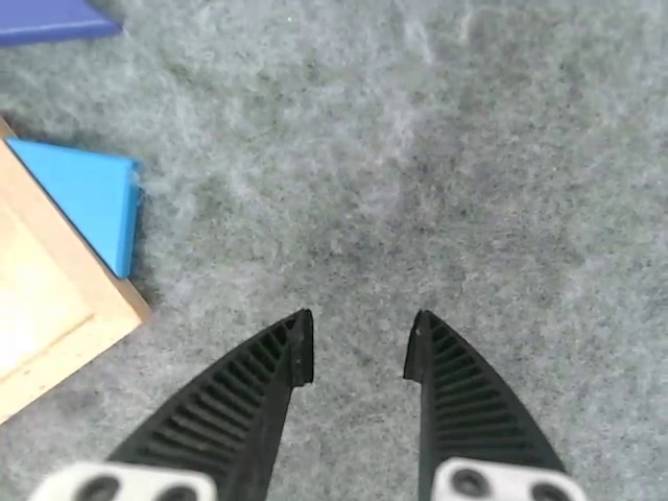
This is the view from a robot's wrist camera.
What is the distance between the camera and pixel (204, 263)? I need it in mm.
Maybe 144 mm.
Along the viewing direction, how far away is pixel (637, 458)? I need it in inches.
Somewhere near 6.2 in.
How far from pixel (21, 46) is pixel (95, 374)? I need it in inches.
About 3.9 in.
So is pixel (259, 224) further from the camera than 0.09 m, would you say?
Yes
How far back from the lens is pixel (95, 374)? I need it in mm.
That's 148 mm.
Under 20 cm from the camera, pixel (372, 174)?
Yes
